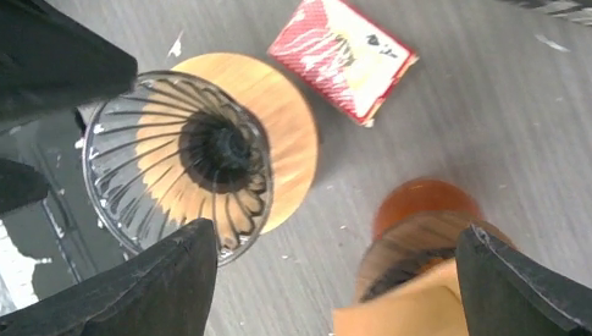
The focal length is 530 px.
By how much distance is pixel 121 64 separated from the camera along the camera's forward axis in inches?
6.26

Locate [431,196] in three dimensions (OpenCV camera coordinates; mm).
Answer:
(104, 22, 398)

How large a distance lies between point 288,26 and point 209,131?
108 mm

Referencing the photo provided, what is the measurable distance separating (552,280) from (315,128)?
9.56 inches

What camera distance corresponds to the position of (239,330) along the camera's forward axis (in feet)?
1.528

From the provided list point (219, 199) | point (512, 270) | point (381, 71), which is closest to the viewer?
point (512, 270)

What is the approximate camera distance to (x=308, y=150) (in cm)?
33.2

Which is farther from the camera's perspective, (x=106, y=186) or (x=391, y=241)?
(x=106, y=186)

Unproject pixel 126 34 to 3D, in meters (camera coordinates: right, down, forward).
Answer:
(-0.136, -0.108, 0.443)

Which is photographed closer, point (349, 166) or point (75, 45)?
point (75, 45)

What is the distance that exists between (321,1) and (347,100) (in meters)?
0.075

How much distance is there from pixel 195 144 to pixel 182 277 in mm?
233

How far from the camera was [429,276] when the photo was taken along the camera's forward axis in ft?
0.685

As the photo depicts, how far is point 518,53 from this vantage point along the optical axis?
0.385 meters

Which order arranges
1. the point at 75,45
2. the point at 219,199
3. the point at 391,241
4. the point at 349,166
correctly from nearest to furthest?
the point at 75,45 → the point at 391,241 → the point at 219,199 → the point at 349,166

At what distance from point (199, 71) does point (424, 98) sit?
173mm

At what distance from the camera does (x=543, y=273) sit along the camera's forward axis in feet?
0.325

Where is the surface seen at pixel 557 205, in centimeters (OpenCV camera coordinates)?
(20.6, 3.0, 39.7)

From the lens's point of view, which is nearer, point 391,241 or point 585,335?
point 585,335

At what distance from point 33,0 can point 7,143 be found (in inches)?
14.82

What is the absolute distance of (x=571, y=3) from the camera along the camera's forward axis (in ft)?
0.978

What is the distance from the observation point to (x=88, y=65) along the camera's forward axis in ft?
0.492

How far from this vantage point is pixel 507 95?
1.285 feet
